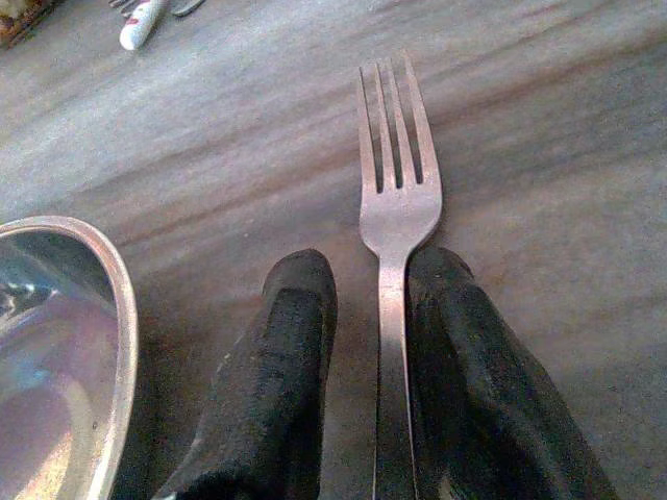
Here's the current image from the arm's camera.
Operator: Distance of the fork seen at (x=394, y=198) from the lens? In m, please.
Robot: approx. 0.115 m
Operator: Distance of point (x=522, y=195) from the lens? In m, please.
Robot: approx. 0.107 m
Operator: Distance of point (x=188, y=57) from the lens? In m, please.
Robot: approx. 0.212 m
